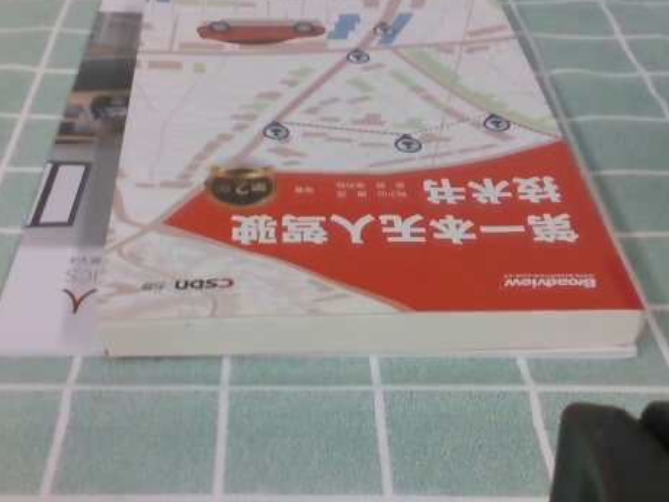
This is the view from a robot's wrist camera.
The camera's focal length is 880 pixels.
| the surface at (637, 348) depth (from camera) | 301 mm. |
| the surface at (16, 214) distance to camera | 365 mm. |
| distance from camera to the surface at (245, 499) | 258 mm. |
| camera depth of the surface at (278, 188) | 345 mm. |
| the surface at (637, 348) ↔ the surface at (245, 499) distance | 141 mm. |
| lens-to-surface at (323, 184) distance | 346 mm. |
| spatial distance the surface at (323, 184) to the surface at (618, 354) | 125 mm. |
